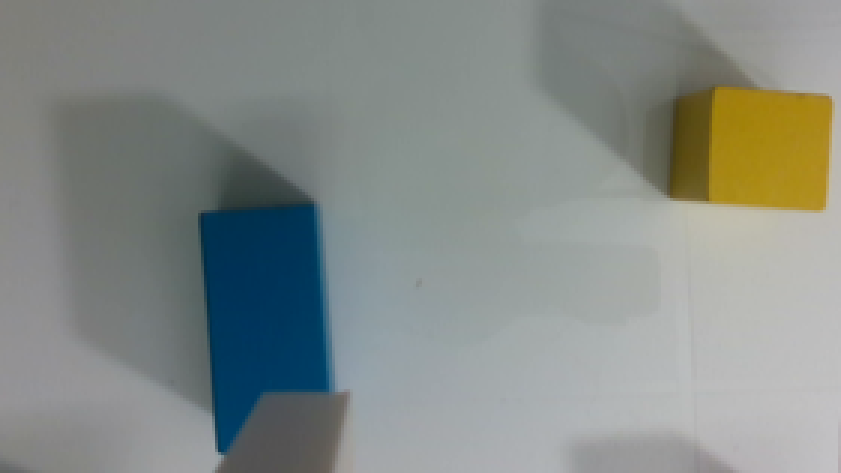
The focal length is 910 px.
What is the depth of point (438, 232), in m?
0.251
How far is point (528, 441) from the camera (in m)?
0.251
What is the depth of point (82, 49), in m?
0.252
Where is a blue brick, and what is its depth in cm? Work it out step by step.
Position in the image: (270, 345)
Edges: (211, 331), (327, 322)
Size in the image = √((327 - 211)² + (331 - 322)²) = 116 px
Physical size ≈ 2.9 cm
Distance from the camera = focal length · physical size / size in the image = 910 · 2.9 / 116 = 22.8 cm
